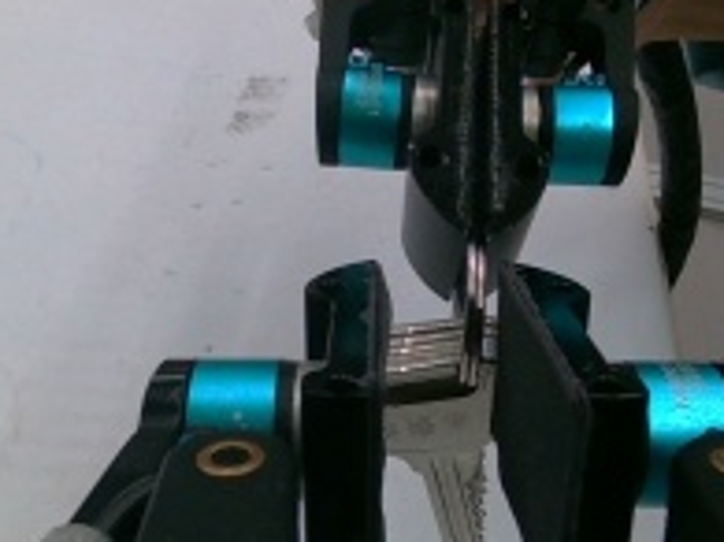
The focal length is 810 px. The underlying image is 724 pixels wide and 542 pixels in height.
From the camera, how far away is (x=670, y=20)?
24.5 centimetres

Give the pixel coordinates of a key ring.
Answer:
(473, 302)

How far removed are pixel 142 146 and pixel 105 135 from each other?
0.021m

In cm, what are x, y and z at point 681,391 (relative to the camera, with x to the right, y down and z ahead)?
(3.2, 1.2, 8.1)

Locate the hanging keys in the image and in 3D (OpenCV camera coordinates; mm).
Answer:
(447, 447), at (13, 28, 125)

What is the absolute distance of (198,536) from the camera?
62mm

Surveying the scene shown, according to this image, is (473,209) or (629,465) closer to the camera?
(629,465)

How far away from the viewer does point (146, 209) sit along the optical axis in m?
0.381

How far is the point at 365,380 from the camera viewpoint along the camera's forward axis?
8.1 centimetres

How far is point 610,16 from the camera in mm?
136

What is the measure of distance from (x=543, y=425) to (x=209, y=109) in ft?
1.237

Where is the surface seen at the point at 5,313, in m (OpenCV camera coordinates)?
(-0.149, 0.018, 0.335)

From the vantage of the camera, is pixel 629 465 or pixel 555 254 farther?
pixel 555 254

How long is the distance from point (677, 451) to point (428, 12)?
87 mm

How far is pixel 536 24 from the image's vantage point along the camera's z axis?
13.6 centimetres

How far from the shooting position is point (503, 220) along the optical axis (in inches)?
4.73

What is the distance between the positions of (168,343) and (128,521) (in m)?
0.269

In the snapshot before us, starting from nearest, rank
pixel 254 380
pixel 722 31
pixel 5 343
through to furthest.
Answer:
pixel 254 380 < pixel 722 31 < pixel 5 343

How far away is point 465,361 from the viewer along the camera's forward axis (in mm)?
107
